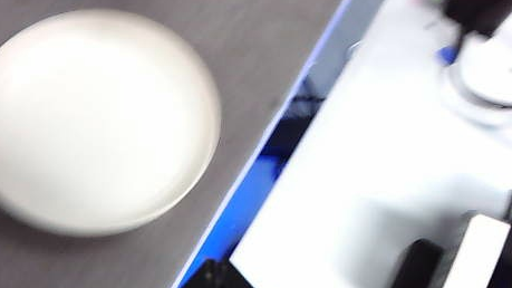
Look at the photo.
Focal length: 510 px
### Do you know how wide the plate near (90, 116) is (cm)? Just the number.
20.8

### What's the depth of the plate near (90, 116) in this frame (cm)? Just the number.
42.8

